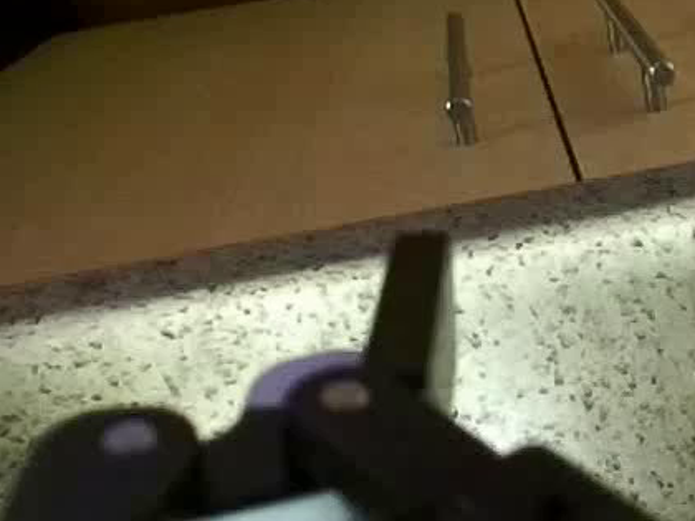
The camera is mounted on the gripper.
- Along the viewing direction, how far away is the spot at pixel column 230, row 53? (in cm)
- 89.1 cm
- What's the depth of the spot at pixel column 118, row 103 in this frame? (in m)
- 0.793 m
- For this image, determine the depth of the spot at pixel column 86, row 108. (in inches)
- 31.6 in
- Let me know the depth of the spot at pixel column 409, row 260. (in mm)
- 149 mm
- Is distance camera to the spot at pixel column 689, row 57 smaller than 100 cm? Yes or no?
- Yes
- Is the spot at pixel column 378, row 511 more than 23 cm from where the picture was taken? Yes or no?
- No
